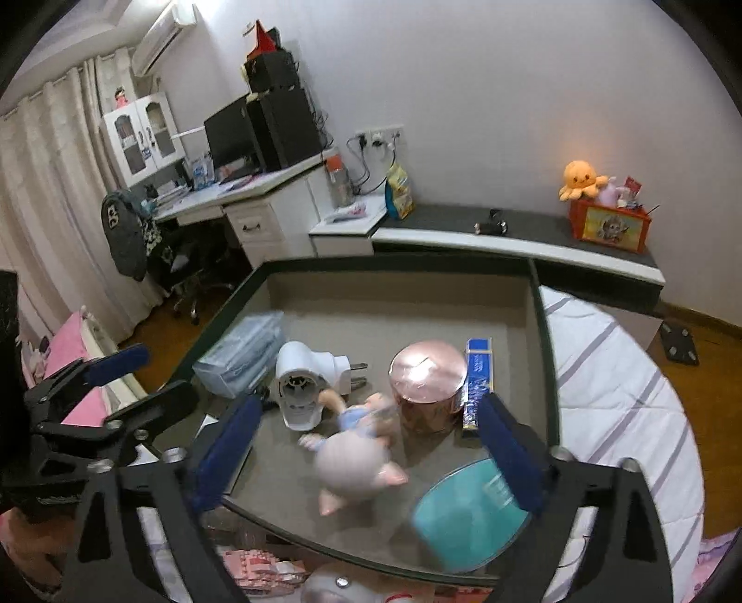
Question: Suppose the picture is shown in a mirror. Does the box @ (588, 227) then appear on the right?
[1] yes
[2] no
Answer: 2

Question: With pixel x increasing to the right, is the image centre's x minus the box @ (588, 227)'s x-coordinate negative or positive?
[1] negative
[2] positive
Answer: 1

